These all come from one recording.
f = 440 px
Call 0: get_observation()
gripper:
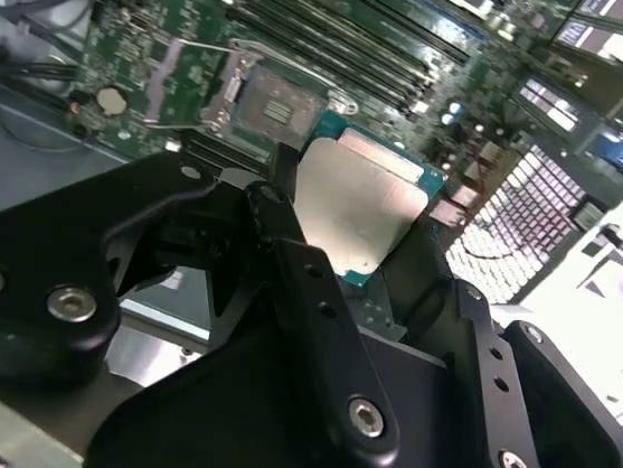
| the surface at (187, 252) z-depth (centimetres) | 10.4 |
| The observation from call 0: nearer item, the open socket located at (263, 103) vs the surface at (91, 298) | surface at (91, 298) |
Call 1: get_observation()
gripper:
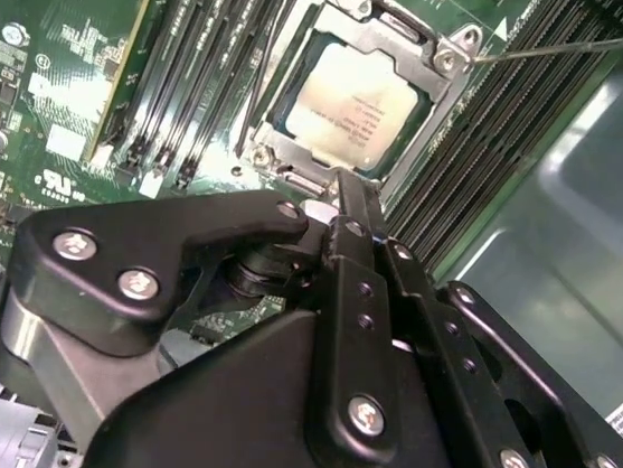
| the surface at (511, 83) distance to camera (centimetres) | 18.3 |
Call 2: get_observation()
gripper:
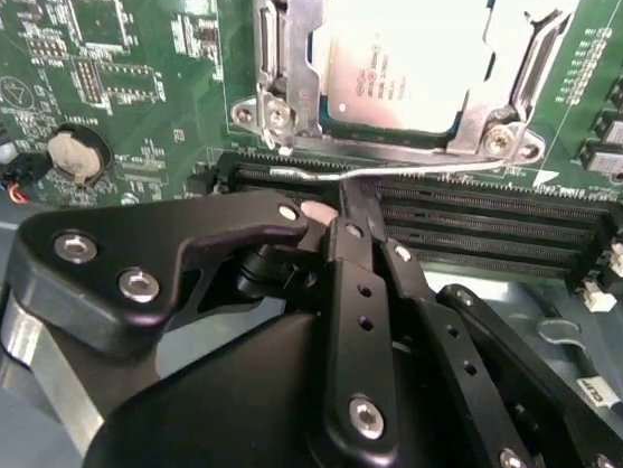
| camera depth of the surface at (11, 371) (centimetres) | 7.5 |
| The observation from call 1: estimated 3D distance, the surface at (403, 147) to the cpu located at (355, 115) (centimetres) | 2.7 |
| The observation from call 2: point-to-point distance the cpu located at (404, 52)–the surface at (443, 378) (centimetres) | 8.7 |
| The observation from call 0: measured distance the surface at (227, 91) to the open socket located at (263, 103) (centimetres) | 2.7 |
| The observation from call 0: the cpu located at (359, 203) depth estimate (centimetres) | 14.2 |
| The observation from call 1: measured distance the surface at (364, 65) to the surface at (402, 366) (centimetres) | 12.3 |
